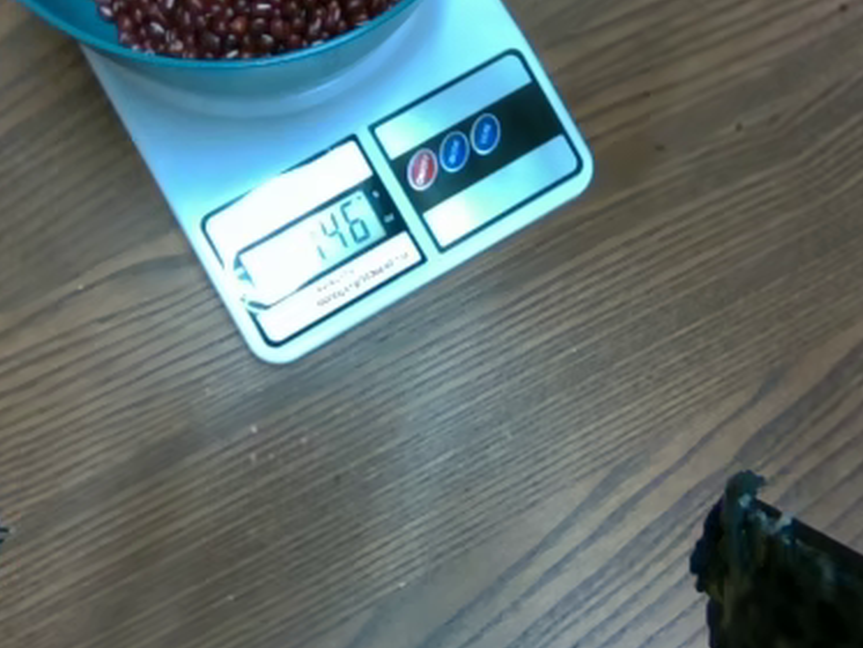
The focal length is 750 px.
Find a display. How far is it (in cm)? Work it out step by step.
Location: (341, 230)
Endpoints: (253, 280), (374, 212)
Apparent size = √((374 − 253)² + (280 − 212)²) = 139 px
True size ≈ 5.3 cm
Distance from the camera = focal length × true size ÷ apparent size = 750 × 5.3 ÷ 139 = 28.6 cm
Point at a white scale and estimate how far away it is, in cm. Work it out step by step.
Location: (345, 183)
Endpoints: (176, 214), (515, 24)
Apparent size = √((515 − 176)² + (214 − 24)²) = 389 px
True size ≈ 15.2 cm
Distance from the camera = focal length × true size ÷ apparent size = 750 × 15.2 ÷ 389 = 29.3 cm
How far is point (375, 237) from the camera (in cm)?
28.8
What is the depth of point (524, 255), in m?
0.305
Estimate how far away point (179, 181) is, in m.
0.284
